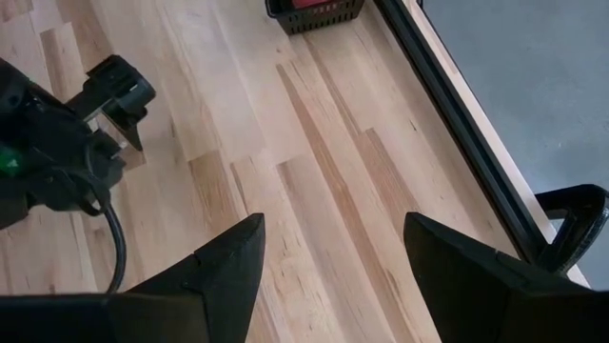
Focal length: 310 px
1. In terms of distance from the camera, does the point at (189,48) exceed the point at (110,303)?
Yes.
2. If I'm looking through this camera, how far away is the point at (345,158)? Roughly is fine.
33 cm.
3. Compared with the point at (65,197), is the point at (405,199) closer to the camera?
No.
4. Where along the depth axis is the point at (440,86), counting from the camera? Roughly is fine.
33 cm.
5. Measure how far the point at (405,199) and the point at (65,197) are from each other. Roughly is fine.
29 cm.
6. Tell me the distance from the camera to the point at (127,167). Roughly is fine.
35 cm.
